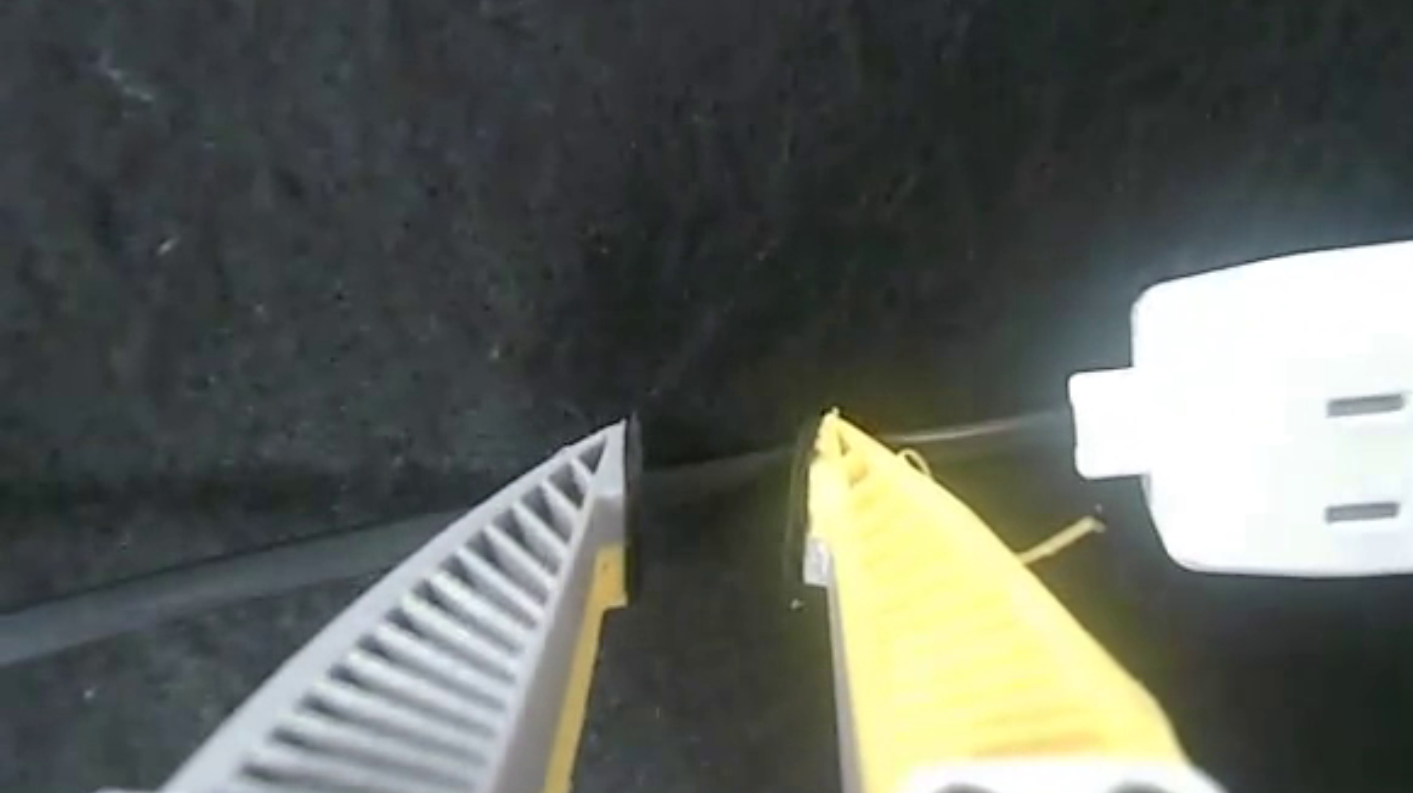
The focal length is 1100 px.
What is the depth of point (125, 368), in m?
0.12
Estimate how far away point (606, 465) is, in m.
0.11
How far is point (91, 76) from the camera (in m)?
0.11
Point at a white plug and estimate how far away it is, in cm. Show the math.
Pixel: (1338, 409)
Edges: (1309, 255), (1328, 575)
Size in pixels = sqrt((1328 - 1309)^2 + (575 - 255)^2) = 321 px
Real size: about 3.2 cm
Depth = focal length * real size / size in pixels = 1100 * 3.2 / 321 = 11.0 cm
